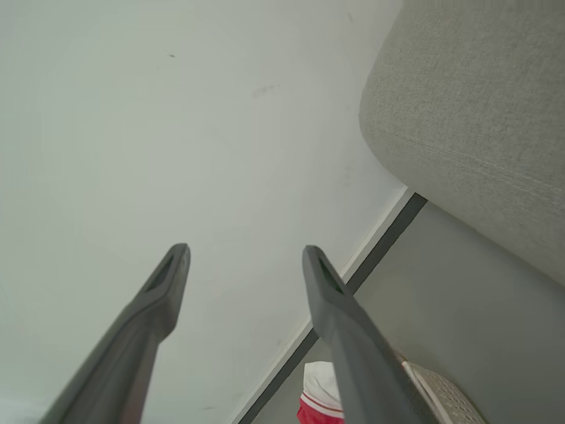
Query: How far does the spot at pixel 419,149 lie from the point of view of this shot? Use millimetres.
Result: 302 millimeters
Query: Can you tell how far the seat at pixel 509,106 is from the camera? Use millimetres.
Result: 208 millimeters
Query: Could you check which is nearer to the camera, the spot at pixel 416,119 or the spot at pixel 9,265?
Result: the spot at pixel 416,119
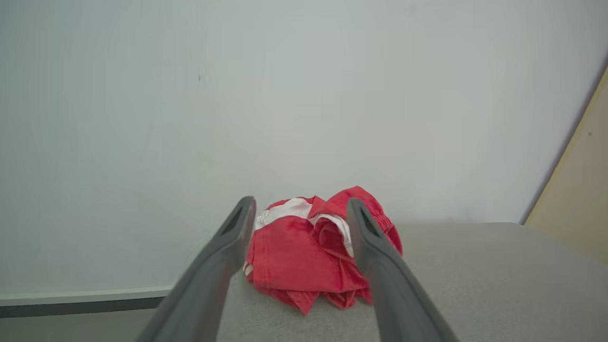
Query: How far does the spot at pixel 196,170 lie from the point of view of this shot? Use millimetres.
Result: 510 millimeters
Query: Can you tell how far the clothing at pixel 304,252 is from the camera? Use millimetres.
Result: 282 millimeters
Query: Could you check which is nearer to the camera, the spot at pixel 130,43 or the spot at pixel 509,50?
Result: the spot at pixel 130,43
